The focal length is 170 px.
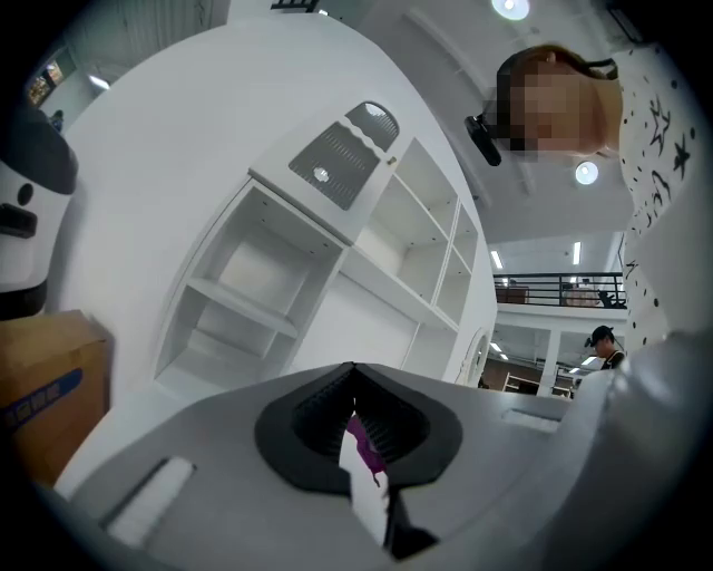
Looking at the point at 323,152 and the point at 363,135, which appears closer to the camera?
the point at 323,152

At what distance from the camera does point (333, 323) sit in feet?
2.19

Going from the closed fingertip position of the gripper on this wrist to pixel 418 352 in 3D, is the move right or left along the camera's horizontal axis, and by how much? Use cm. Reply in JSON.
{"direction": "right", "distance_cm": 32.8}

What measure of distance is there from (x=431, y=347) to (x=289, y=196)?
88.3 cm

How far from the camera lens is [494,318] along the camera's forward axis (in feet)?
6.13

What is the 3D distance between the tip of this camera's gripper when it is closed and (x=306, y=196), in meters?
0.36

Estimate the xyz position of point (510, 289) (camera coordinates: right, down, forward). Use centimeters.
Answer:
(389.9, 18.1, 334.5)

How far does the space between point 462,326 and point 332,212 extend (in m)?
1.40

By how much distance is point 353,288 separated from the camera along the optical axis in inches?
28.17

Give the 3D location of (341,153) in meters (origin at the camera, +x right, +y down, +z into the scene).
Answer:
(-0.039, -0.348, 0.387)

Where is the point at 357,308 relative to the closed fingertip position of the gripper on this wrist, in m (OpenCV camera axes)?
(-0.004, 0.061, 0.615)

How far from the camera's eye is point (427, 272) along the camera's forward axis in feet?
2.25

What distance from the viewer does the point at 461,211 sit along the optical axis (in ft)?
2.61

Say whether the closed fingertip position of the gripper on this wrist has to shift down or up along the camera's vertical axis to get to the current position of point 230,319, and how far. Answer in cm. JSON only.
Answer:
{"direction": "down", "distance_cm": 6.6}

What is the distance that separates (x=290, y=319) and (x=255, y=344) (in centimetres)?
17.1

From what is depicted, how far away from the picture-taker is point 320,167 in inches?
14.09

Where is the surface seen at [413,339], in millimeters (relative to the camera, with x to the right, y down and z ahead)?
(331, 329, 905)

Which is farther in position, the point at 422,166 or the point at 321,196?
the point at 422,166

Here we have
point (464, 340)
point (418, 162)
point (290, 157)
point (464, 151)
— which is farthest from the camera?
point (464, 151)

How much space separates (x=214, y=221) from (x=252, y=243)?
0.804ft

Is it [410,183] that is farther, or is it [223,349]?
[410,183]

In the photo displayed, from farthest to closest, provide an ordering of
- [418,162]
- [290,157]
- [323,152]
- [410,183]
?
[410,183] → [418,162] → [323,152] → [290,157]

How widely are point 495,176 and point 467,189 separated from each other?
344.4 cm

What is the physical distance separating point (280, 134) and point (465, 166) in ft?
16.31

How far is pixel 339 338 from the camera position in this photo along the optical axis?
0.68m

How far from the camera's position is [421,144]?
1.956 feet

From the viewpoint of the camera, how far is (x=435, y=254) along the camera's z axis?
696 mm
